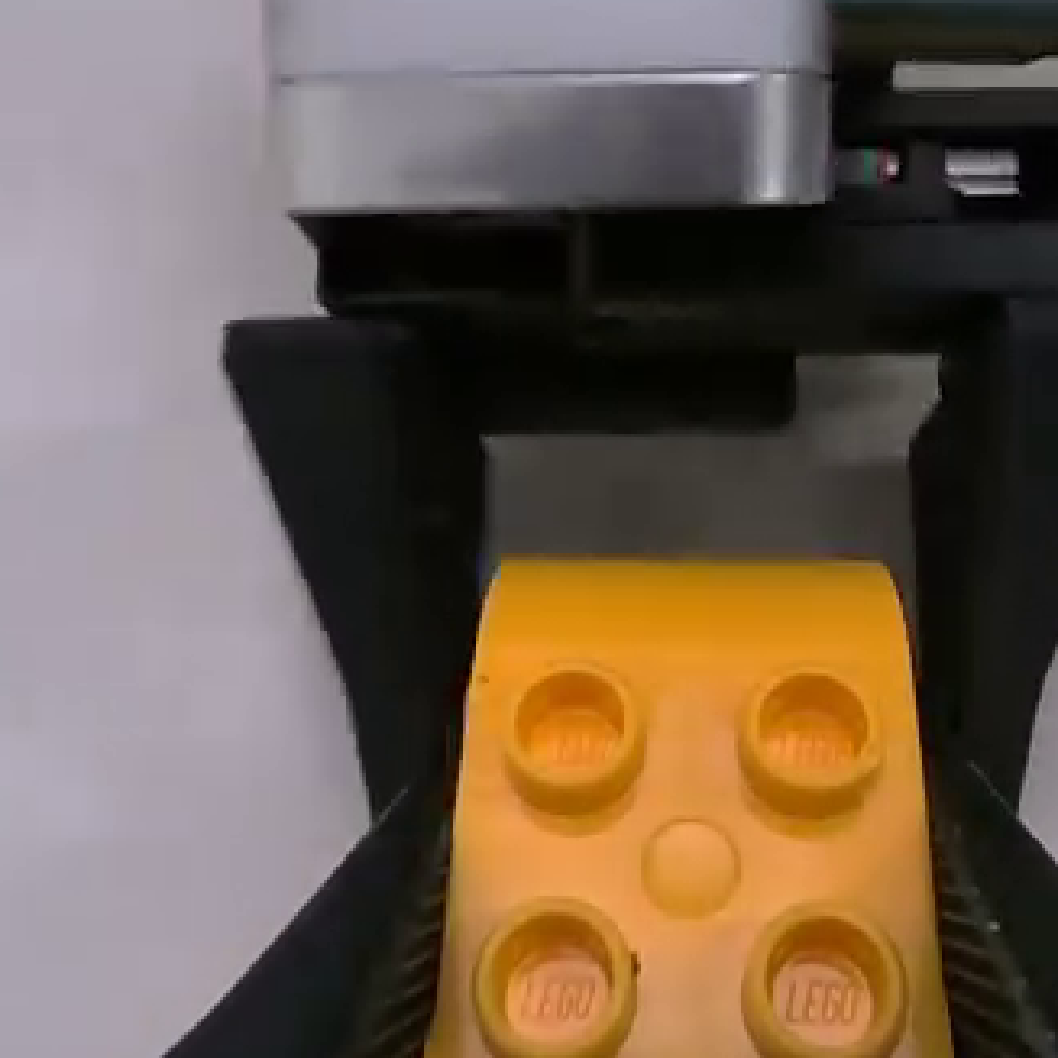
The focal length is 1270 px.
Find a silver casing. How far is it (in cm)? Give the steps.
Pixel: (603, 40)
Endpoints: (268, 48), (825, 36)
Size in the image = √((825 - 268)² + (48 - 36)²) = 557 px
Physical size ≈ 4.1 cm
Distance = focal length · physical size / size in the image = 1270 · 4.1 / 557 = 9.3 cm
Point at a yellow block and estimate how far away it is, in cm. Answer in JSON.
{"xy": [690, 962], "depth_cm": 7.9}
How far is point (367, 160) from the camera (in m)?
0.094
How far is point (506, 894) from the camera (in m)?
0.082
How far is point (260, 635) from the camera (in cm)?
20.3
